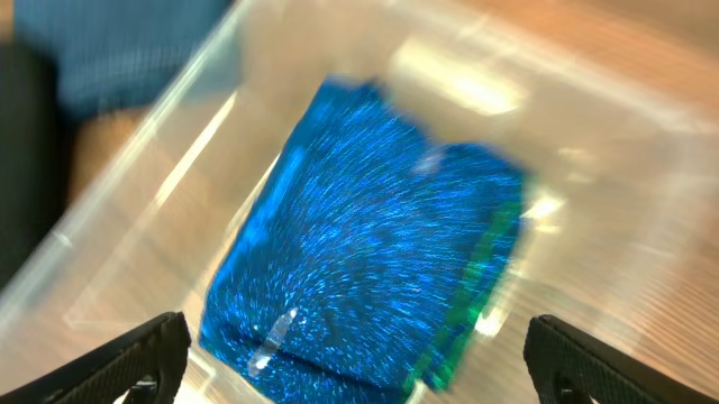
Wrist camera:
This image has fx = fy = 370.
(1) Estimate the distance between the fingertips and the container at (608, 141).
[1] 670 millimetres [2] 2911 millimetres [3] 321 millimetres [4] 1396 millimetres
Solution: 3
